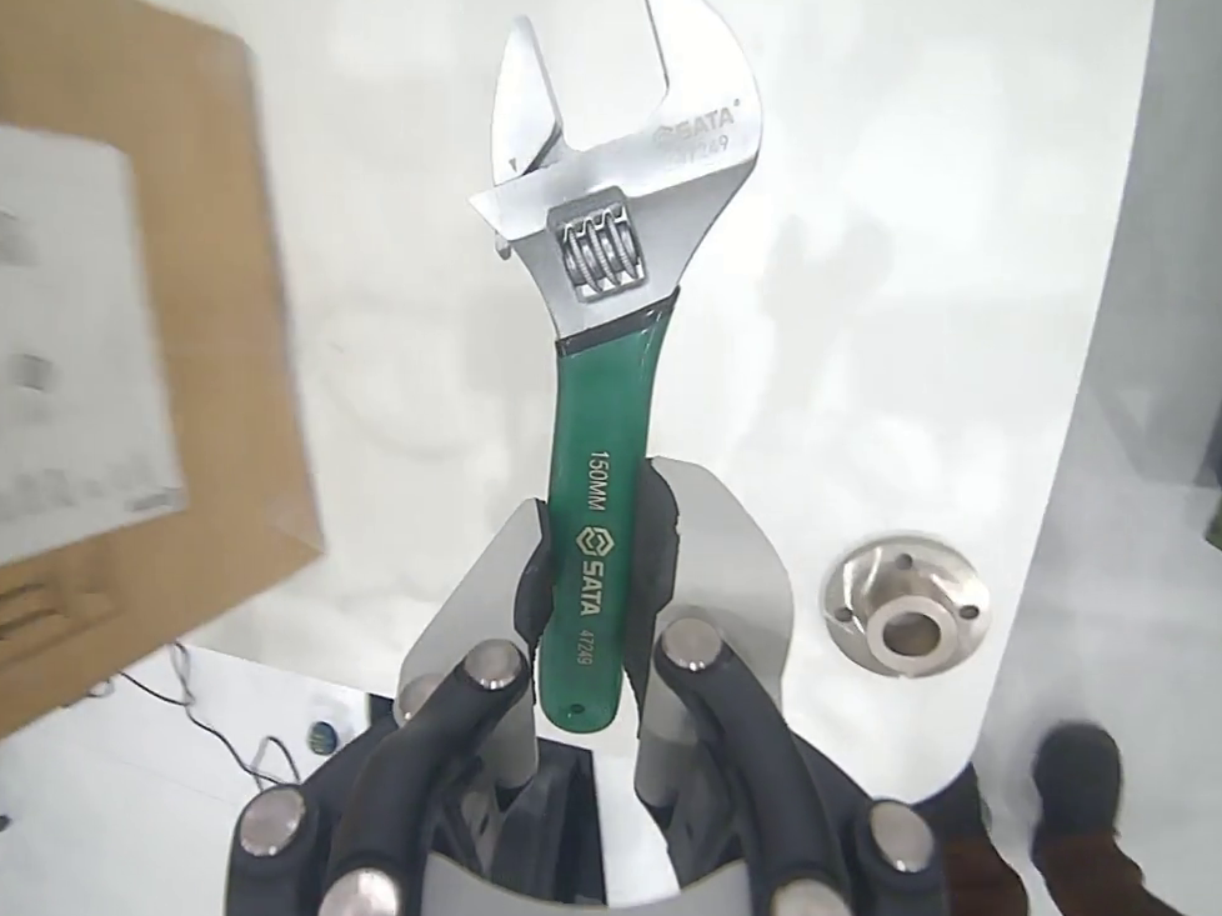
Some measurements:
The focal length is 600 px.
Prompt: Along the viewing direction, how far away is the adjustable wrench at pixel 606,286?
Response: 0.103 m

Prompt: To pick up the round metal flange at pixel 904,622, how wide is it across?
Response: 0.059 m

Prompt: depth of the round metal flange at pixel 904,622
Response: 0.210 m

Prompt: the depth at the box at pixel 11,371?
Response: 0.172 m

